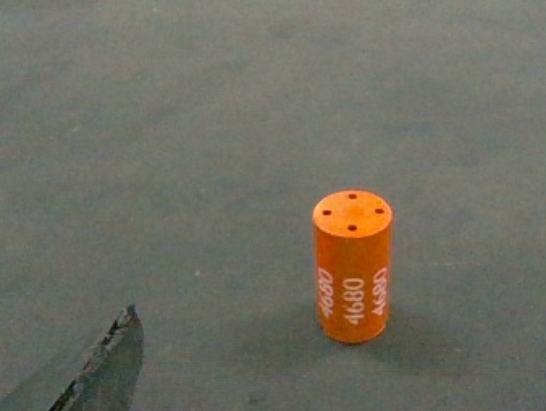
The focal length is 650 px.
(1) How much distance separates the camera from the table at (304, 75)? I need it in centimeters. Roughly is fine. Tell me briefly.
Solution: The estimated depth of the table at (304, 75) from the camera is 75 cm.
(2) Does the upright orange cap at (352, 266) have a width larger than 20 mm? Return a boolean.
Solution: True
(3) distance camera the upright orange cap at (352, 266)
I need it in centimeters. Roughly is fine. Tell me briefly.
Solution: From the lens, the upright orange cap at (352, 266) is about 35 cm away.
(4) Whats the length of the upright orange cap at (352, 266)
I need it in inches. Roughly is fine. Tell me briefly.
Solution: Judging from the image, the upright orange cap at (352, 266) is about 3 in long.
